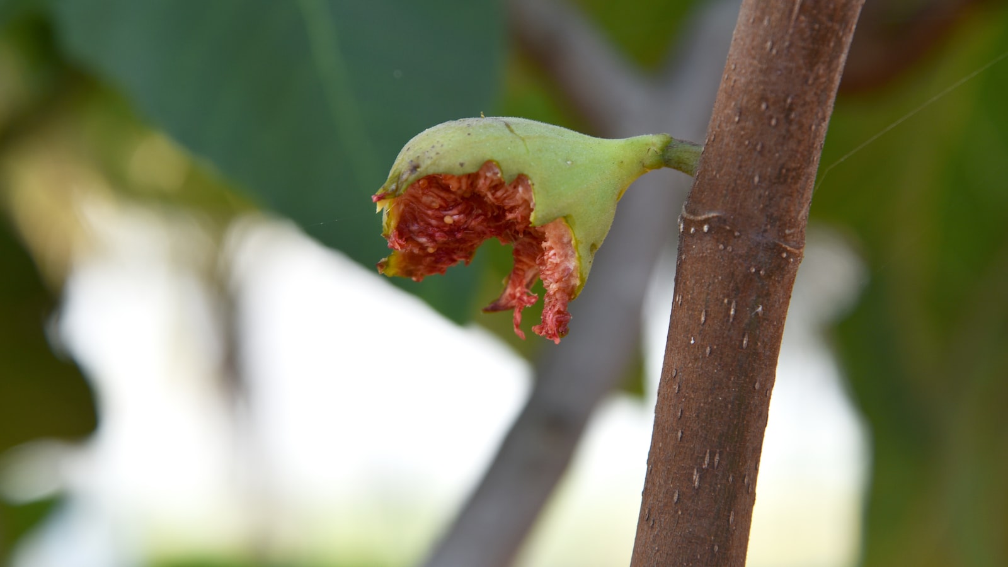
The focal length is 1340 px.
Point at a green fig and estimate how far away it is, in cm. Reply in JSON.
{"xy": [514, 202], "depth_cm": 24.1}
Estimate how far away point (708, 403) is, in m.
0.219
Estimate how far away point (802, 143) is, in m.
0.216
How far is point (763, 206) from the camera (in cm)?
21.9
